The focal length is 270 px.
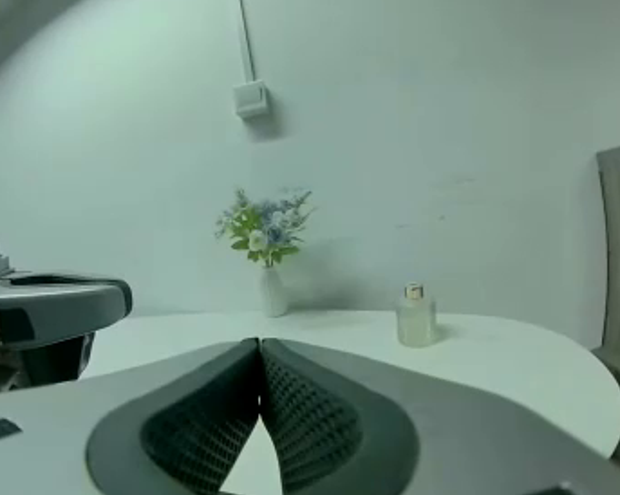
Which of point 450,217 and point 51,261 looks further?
point 51,261

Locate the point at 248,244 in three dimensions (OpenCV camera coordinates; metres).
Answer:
(-0.132, -0.004, 0.583)

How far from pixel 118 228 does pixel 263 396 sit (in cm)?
94.7

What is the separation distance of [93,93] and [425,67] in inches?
46.15

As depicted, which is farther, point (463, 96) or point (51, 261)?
point (51, 261)

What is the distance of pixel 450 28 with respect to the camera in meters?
0.614

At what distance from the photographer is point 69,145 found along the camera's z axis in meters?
0.768

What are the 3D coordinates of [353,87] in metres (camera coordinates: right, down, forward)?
(0.133, -0.431, 0.674)

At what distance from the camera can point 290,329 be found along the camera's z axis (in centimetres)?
65.1

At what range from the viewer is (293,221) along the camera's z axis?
640 mm

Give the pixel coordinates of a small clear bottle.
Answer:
(414, 317)

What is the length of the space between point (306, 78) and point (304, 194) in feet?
1.092

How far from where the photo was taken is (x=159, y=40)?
2.245 feet

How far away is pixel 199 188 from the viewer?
754mm

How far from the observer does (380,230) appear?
730 millimetres

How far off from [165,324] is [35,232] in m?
0.823

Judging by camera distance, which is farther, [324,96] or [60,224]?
[60,224]

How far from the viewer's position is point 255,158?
728 mm
